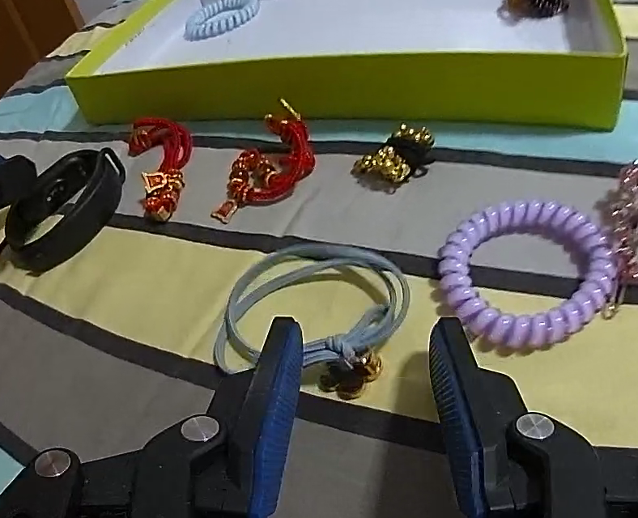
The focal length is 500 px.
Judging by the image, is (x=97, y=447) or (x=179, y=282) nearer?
(x=97, y=447)

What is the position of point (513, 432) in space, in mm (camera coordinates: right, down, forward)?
(31, 29, 75)

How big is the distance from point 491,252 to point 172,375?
0.346ft

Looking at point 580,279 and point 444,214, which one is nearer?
point 580,279

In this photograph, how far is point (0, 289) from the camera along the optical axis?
0.194m

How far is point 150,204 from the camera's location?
0.635ft

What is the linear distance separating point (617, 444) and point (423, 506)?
0.164 ft

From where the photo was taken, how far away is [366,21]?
26.0 centimetres

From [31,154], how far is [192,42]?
12.7 cm

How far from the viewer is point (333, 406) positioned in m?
0.129

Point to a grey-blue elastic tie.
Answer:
[317, 305]

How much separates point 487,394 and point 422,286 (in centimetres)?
6.3

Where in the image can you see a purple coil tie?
(528, 277)

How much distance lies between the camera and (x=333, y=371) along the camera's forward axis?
0.443 feet

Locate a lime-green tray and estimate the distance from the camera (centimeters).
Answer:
(333, 91), 19.3 centimeters

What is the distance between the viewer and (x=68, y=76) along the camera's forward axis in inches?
9.43

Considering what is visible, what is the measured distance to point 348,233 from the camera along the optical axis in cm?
16.6

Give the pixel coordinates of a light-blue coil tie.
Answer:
(222, 15)

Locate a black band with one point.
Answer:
[62,210]

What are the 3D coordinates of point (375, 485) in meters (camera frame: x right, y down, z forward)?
(0.013, 0.056, 0.113)

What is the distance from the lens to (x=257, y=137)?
214mm

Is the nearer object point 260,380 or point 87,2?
point 260,380
